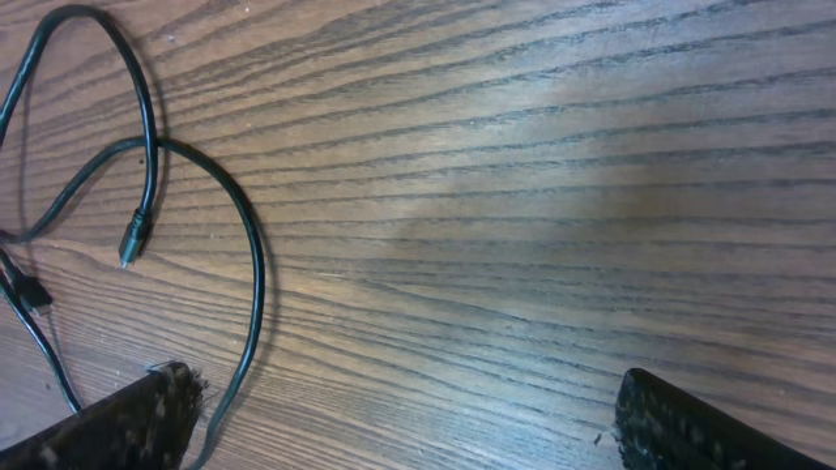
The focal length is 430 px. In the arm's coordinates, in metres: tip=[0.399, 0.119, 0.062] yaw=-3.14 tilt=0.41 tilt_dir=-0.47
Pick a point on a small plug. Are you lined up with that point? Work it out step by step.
Small plug: pixel (137, 230)
Where the gripper would land: (483, 284)
Error right in the image ≈ -0.183 m
Error up in the image ≈ 0.005 m
Image right, in the arm's axes = (cos(yaw), sin(yaw)) = (cos(-3.14), sin(-3.14)) = (-1.000, -0.002)
Image up, in the arm's axes = (-sin(yaw), cos(yaw)) = (0.002, -1.000)
Move = error right × image right + error up × image up = -0.183 × (-1.000, -0.002) + 0.005 × (0.002, -1.000) = (0.183, -0.005) m
New position = tip + move = (0.399, 0.119) + (0.183, -0.005) = (0.582, 0.114) m
Distance to move = √(0.183² + (-0.005)²) = 0.183 m
Lined up (within 0.02 m)? 0.183 ≥ 0.02, so no
